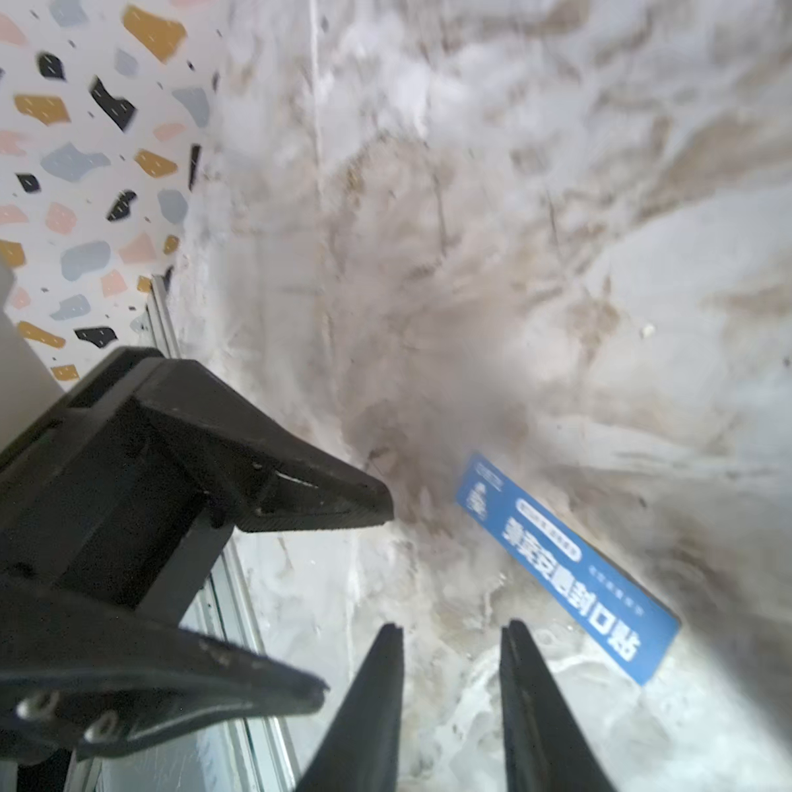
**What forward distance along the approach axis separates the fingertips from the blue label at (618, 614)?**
approx. 1.9 centimeters

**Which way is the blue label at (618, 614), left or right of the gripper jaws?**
right

